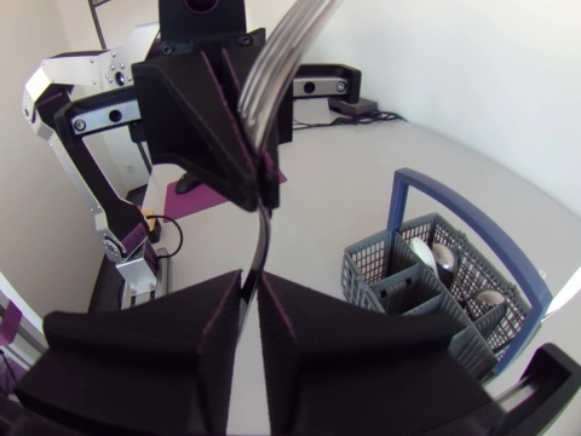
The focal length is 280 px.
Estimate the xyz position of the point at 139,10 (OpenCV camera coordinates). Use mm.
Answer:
(-1409, -2058, 1826)

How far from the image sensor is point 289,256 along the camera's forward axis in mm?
503

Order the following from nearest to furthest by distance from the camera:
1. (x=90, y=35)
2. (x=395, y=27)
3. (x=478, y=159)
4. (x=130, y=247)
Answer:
(x=130, y=247) → (x=478, y=159) → (x=395, y=27) → (x=90, y=35)

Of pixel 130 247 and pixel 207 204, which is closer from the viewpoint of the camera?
pixel 130 247

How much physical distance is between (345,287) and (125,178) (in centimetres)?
308.3

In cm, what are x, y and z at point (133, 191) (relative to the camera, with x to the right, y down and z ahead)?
(-180.0, -29.0, 280.3)

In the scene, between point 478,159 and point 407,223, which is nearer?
point 407,223

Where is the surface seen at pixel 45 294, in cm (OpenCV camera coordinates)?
(-141.7, 49.1, 109.6)

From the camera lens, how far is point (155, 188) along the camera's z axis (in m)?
0.872

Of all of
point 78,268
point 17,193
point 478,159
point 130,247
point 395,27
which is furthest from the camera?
point 78,268

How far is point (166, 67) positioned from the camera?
85 millimetres

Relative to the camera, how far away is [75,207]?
155.6cm

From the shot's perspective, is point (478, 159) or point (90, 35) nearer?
point (478, 159)

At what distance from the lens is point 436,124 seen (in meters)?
0.815

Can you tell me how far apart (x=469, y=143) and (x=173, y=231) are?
0.891 metres

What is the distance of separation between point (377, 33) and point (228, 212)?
0.891 m

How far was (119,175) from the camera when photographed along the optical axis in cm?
264.3

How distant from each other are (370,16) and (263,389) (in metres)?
1.190

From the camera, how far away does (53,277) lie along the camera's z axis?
1199 mm

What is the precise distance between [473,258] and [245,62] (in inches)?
12.71

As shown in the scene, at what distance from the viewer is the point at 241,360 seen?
1.129ft

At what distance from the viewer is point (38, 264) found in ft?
3.574

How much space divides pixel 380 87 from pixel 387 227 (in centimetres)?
91.4
